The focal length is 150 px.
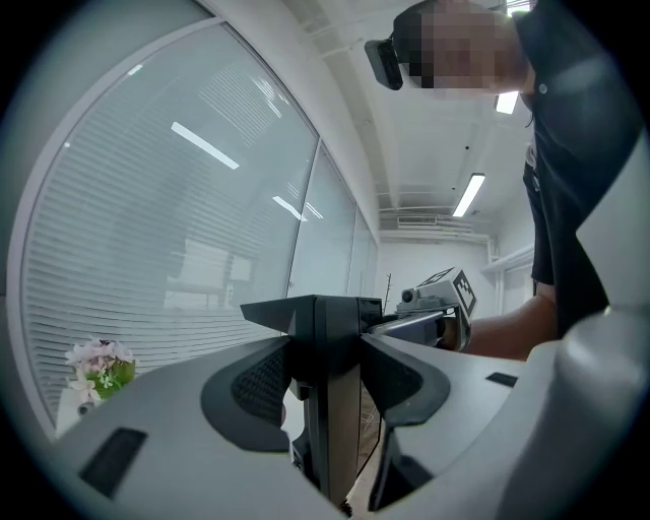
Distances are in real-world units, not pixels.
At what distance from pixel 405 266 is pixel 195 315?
389.1 cm

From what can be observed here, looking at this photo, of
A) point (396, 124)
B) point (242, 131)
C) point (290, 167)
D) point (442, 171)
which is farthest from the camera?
point (442, 171)

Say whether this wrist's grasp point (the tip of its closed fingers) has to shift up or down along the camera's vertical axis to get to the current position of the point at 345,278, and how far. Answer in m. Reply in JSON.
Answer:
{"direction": "down", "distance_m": 0.151}

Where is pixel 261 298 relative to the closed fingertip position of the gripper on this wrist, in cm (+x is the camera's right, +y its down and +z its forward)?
(-32.0, 12.9, 59.8)

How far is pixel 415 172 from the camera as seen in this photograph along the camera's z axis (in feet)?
7.730

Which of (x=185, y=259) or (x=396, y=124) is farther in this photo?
(x=396, y=124)

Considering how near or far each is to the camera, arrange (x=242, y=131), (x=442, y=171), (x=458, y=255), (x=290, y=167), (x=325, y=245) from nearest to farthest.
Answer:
(x=242, y=131)
(x=290, y=167)
(x=325, y=245)
(x=442, y=171)
(x=458, y=255)

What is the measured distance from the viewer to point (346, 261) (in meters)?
1.733

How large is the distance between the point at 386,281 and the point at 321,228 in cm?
293.6

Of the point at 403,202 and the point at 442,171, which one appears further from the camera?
the point at 403,202

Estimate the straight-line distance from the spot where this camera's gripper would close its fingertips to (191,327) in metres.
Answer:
0.605

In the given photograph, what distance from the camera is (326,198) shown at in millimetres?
1230

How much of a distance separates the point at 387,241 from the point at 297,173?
137.25 inches

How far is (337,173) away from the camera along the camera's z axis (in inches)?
55.91

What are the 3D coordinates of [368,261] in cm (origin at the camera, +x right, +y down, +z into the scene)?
(78.0, 1.4, 273.6)

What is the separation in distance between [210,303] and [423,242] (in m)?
4.186

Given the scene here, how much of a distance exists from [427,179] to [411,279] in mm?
2213

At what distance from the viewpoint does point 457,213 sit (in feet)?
7.372

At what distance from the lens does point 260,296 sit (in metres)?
0.702

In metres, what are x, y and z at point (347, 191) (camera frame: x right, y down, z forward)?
(0.263, -0.812, 1.693)

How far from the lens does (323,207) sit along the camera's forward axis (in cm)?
119.7

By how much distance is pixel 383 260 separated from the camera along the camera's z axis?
12.304ft

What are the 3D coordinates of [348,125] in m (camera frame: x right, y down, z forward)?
(0.309, -1.784, 1.622)

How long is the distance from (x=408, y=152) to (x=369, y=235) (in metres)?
1.591

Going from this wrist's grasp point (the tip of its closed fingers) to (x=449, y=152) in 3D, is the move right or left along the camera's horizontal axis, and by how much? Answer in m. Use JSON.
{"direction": "right", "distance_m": 1.942}

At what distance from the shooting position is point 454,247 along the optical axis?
3.094m

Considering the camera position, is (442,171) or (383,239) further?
(383,239)
